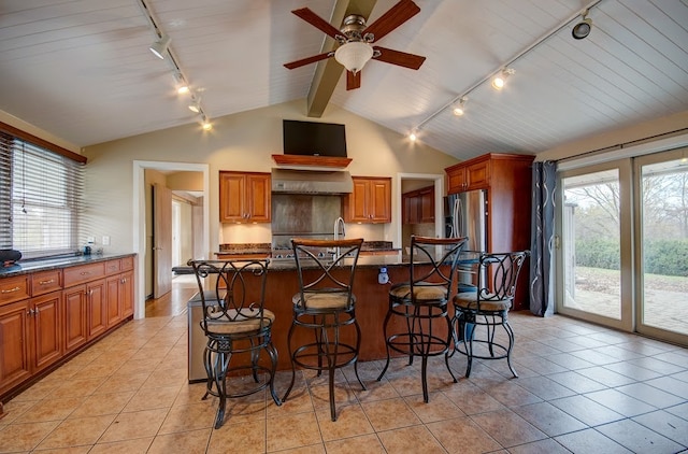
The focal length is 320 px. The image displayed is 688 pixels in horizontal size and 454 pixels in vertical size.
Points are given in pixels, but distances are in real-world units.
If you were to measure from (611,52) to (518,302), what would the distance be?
130 inches

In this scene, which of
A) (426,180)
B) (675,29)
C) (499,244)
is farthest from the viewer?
(426,180)

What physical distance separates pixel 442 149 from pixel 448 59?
7.75ft

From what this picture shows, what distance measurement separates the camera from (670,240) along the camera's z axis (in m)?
3.33

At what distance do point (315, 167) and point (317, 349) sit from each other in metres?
3.06

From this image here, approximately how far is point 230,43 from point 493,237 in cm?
403

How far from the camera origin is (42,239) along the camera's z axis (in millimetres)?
3480

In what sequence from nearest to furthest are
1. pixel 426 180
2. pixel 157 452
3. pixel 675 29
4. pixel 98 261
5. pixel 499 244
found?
pixel 157 452
pixel 675 29
pixel 98 261
pixel 499 244
pixel 426 180

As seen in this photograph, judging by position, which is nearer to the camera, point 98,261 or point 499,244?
point 98,261

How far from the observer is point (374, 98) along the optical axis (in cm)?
476

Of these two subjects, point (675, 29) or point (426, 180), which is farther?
point (426, 180)

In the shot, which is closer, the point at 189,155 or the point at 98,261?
the point at 98,261

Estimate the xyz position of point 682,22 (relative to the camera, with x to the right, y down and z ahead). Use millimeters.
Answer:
(2437, -1476, 2271)

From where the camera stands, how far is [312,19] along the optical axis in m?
2.13

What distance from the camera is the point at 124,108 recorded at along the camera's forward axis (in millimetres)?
3660

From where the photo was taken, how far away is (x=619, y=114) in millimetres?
3344

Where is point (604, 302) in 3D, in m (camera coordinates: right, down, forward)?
(3.27, 0.95, 3.96)

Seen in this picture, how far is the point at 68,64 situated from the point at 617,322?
20.4ft

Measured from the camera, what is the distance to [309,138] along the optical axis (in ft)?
16.6

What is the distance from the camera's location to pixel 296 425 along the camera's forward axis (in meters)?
1.92

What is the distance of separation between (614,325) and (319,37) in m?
4.84

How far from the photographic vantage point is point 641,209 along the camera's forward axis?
11.7ft

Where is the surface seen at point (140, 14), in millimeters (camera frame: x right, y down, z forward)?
(-1538, -1603, 2379)
